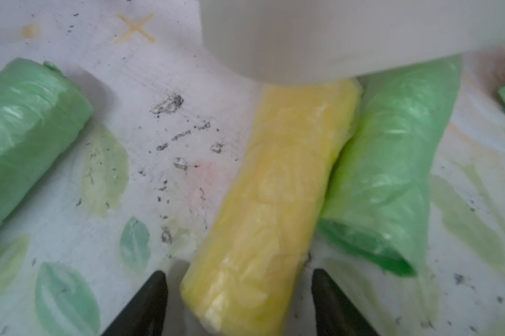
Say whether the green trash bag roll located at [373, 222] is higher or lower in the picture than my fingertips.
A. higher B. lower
A. higher
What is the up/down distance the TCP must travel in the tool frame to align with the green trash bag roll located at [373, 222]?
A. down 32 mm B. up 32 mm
B. up 32 mm
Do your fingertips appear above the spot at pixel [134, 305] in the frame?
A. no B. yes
B. yes
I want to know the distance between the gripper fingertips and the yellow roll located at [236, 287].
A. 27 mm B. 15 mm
A. 27 mm
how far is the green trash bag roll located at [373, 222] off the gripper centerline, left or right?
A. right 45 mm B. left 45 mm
A. right 45 mm
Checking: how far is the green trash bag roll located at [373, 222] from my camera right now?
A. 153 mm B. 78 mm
B. 78 mm
